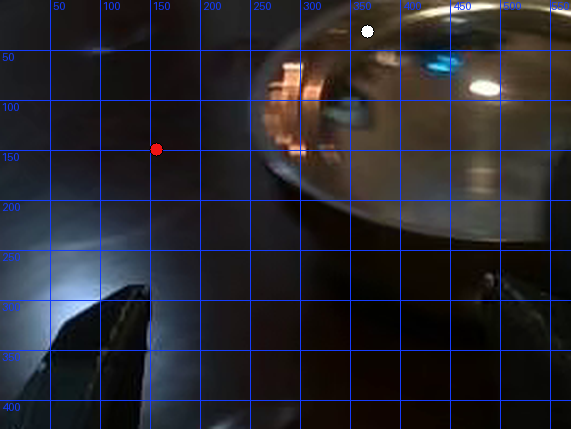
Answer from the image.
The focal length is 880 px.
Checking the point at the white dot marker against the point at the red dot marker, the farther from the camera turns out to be the point at the red dot marker.
